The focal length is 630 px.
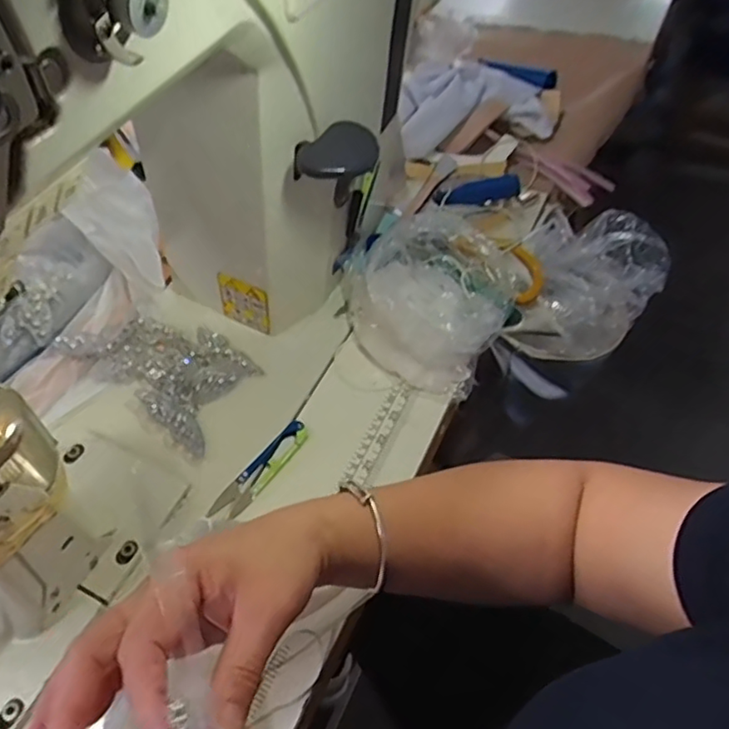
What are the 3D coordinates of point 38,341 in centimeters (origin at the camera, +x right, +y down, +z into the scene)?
(-28.3, -2.0, 54.8)

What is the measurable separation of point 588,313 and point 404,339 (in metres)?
0.216

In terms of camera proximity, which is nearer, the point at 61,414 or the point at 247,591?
the point at 247,591

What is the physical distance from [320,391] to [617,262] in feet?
1.000

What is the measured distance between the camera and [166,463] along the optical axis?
499mm

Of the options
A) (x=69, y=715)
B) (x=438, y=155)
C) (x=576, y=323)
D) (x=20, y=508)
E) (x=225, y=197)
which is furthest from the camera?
(x=438, y=155)

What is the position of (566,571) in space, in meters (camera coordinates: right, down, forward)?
(0.121, 0.124, 0.379)

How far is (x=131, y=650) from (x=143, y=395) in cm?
28.2

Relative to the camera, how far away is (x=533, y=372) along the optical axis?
631mm

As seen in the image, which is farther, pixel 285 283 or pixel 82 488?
pixel 285 283

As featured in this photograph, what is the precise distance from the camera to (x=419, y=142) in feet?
2.472

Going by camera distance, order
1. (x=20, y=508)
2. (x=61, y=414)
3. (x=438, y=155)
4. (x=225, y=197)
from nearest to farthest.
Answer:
(x=20, y=508), (x=225, y=197), (x=61, y=414), (x=438, y=155)

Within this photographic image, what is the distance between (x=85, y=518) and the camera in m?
0.456

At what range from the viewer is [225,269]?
0.531 m

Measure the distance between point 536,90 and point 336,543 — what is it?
2.187 feet

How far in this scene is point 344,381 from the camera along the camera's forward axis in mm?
554

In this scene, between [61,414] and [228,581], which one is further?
[61,414]

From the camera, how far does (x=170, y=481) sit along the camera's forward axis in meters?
0.490

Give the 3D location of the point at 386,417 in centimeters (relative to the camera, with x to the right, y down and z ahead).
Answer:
(1.9, 4.4, 53.1)

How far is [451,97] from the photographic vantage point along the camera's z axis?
0.755 metres

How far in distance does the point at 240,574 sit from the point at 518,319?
38.3 centimetres

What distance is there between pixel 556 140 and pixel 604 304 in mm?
274

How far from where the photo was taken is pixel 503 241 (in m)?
0.649
